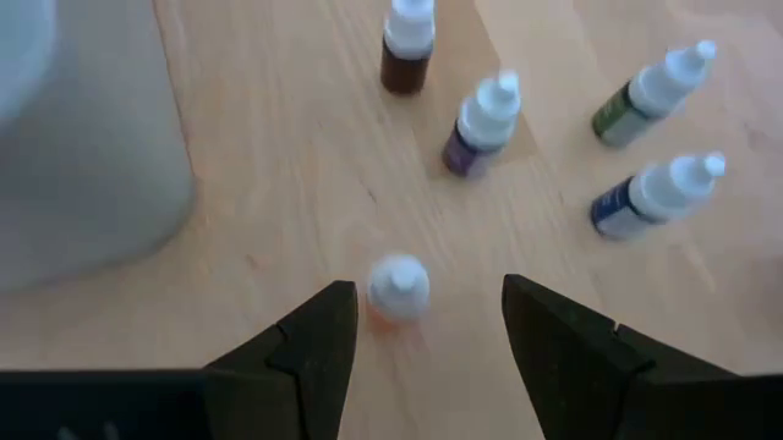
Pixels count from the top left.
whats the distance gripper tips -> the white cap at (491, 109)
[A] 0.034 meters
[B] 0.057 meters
B
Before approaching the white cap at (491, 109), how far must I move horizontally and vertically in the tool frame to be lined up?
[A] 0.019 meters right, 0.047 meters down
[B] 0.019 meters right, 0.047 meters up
B
